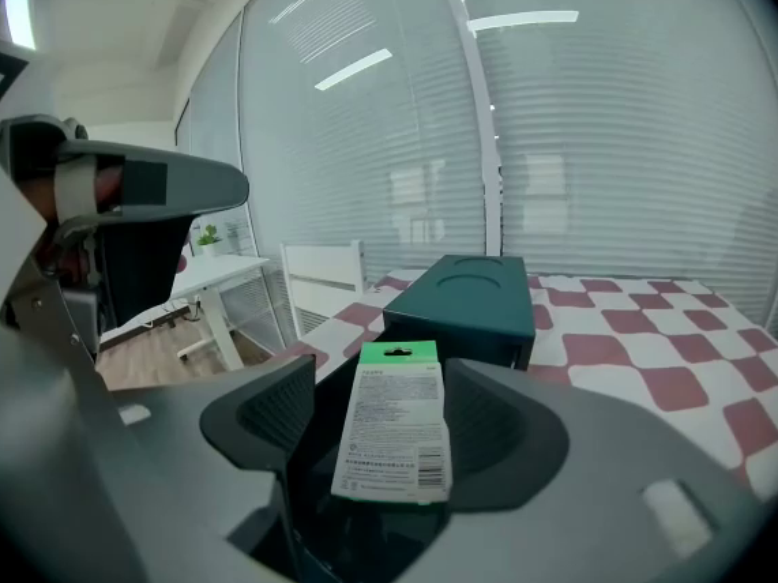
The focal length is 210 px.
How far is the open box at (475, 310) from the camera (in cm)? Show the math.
Real span ≈ 14.3 cm
Opposite edges: (387, 306), (532, 314)
Span in pixels = √((532 - 387)² + (314 - 306)²) = 145 px
Distance = focal length × real span / span in pixels = 210 × 14.3 / 145 = 20.7 cm
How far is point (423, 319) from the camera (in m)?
0.19
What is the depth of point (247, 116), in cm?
73.6
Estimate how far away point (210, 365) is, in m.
1.13
